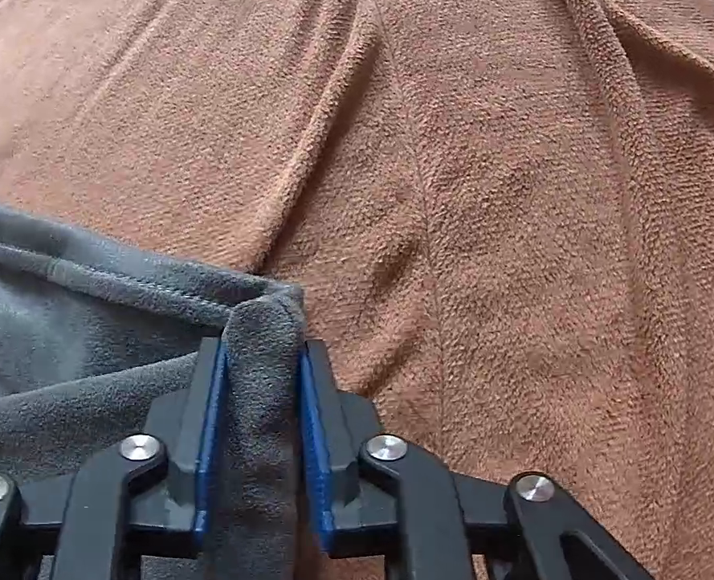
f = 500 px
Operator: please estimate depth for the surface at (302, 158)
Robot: The depth is 147 mm.
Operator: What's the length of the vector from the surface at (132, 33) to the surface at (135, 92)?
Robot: That's roughly 30 mm.
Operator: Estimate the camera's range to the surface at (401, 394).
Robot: Around 141 mm.
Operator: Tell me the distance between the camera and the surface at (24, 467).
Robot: The camera is 122 mm from the surface at (24, 467).
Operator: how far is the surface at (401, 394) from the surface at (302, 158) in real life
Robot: Estimated: 75 mm.
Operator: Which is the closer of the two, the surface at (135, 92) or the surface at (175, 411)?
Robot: the surface at (175, 411)
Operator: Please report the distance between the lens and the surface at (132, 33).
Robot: The surface at (132, 33) sits about 169 mm away.
